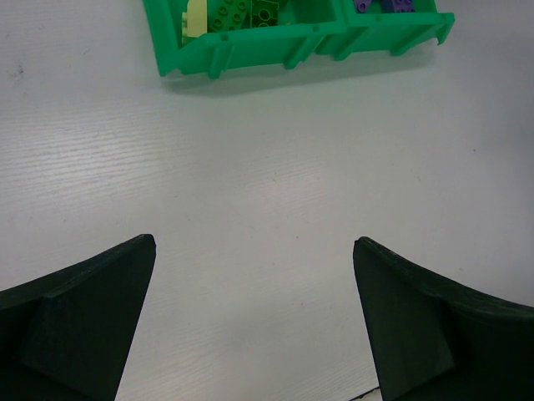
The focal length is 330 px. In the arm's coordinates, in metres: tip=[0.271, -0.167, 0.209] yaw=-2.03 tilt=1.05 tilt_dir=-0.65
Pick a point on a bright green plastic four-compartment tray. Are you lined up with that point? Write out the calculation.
Bright green plastic four-compartment tray: pixel (321, 27)
Where the gripper would land if it went straight down: (200, 246)
Gap right in the picture: about 0.095 m
Gap up in the picture: about 0.203 m
Picture right, in the arm's axes = (cos(yaw), sin(yaw)) = (cos(-2.03), sin(-2.03)) = (-0.443, -0.896)
Picture up, in the arm's axes = (-sin(yaw), cos(yaw)) = (0.896, -0.443)
Move = gap right * picture right + gap up * picture up = 0.095 * (-0.443, -0.896) + 0.203 * (0.896, -0.443) = (0.140, -0.175) m
New position = tip + move = (0.271, -0.167) + (0.140, -0.175) = (0.411, -0.342) m
Length of the move = sqrt(0.140^2 + (-0.175)^2) = 0.224 m
Lined up (within 0.02 m)? 0.224 >= 0.02, so no
